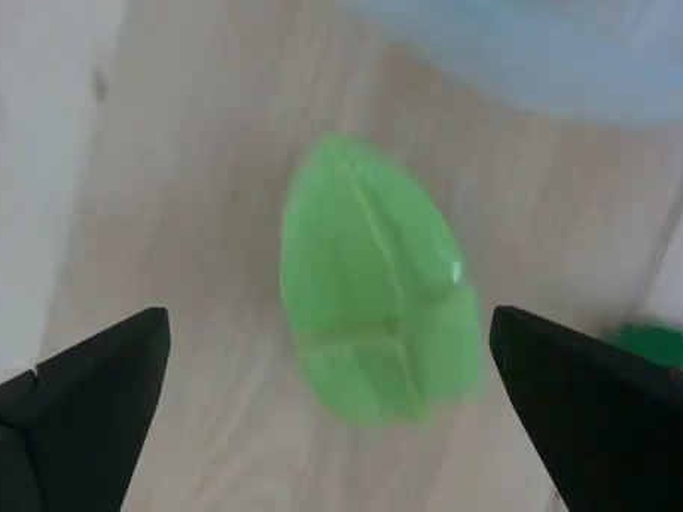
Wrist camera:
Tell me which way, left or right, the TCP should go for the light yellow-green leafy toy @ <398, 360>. Right
